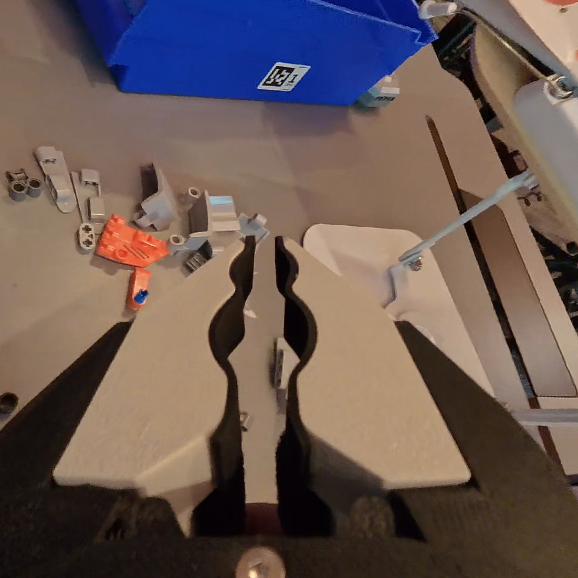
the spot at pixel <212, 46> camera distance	0.27 metres.
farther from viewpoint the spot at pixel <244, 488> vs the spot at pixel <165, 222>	The spot at pixel <165, 222>.
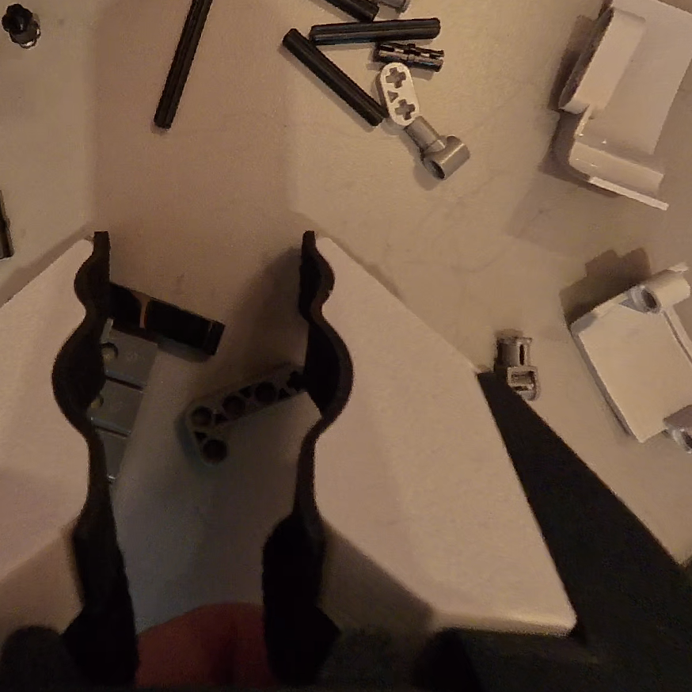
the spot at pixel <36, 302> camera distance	0.10 metres.
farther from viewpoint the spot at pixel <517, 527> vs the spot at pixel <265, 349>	The spot at pixel <265, 349>.
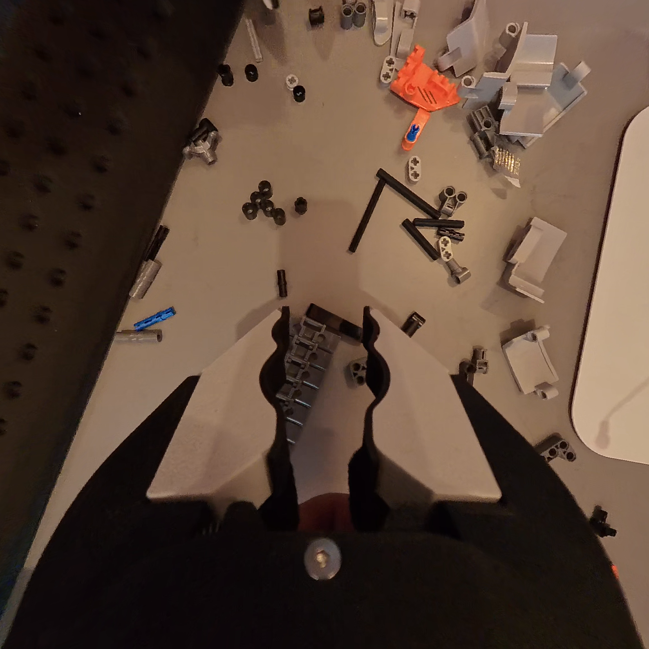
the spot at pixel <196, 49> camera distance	0.18 metres.
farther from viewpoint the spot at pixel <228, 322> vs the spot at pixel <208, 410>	The spot at pixel <228, 322>.
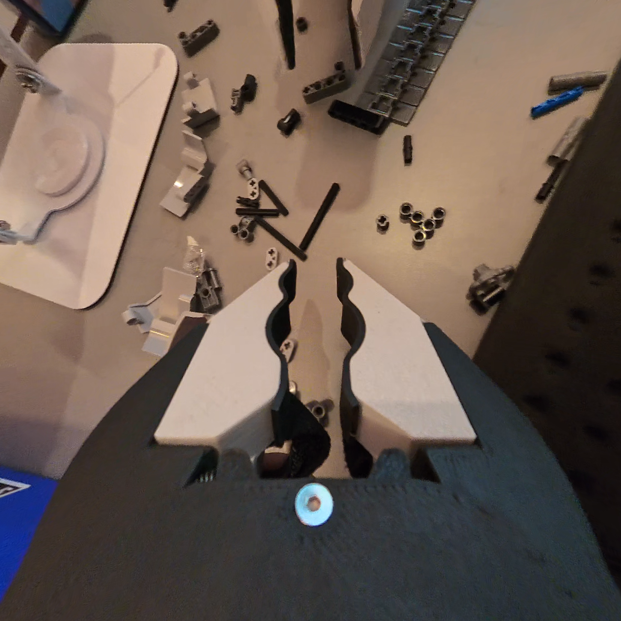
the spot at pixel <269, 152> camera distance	0.21 metres.
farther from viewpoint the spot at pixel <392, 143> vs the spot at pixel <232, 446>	The spot at pixel <392, 143>.
